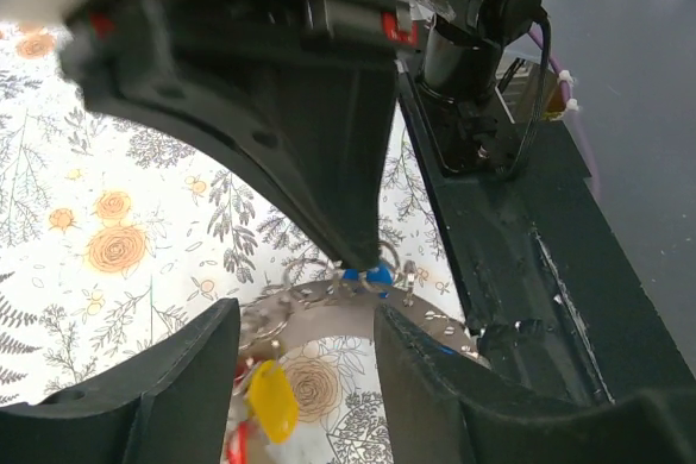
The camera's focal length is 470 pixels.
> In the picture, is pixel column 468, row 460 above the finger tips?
No.
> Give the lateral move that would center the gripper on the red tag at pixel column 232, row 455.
That's 1.3 inches left.
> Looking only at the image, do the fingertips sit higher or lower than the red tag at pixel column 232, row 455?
In the image, the fingertips appear higher than the red tag at pixel column 232, row 455.
